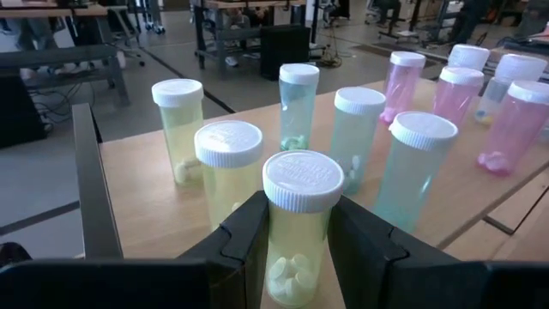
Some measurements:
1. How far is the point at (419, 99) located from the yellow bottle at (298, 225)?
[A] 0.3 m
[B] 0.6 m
A
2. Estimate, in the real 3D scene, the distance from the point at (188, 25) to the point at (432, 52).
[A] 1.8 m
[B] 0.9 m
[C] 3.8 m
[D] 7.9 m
C
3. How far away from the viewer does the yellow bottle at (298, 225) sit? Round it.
0.1 m
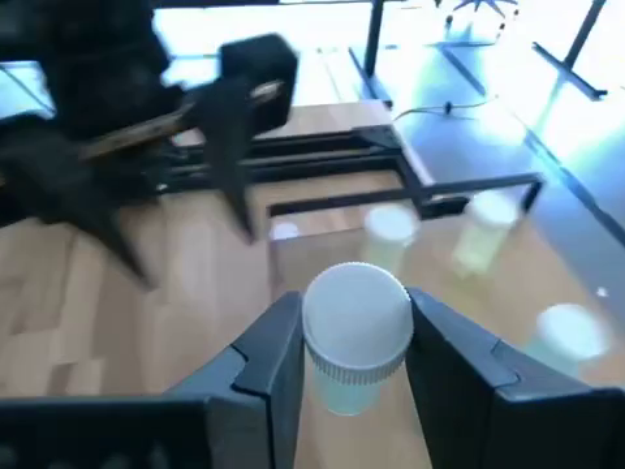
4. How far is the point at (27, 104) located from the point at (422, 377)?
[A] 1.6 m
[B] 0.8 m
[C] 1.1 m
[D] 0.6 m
B
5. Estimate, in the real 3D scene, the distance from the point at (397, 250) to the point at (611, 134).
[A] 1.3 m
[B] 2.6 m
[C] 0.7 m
B
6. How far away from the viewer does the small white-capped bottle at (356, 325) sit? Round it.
0.1 m
